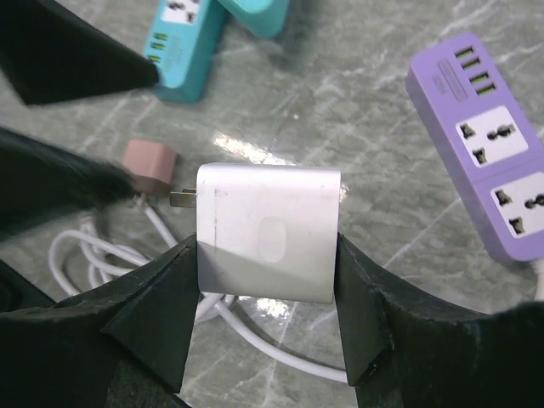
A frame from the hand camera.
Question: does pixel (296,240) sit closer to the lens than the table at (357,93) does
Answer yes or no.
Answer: yes

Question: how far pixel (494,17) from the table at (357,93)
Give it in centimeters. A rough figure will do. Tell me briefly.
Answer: Pixel (494,17) and the table at (357,93) are 12 centimeters apart.

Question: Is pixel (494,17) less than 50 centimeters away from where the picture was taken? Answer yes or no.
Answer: yes

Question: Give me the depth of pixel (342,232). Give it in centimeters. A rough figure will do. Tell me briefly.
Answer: The depth of pixel (342,232) is 26 centimeters.

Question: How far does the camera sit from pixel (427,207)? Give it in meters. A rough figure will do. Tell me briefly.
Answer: Pixel (427,207) appears at a camera distance of 0.25 meters.

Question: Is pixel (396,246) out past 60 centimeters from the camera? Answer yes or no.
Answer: no

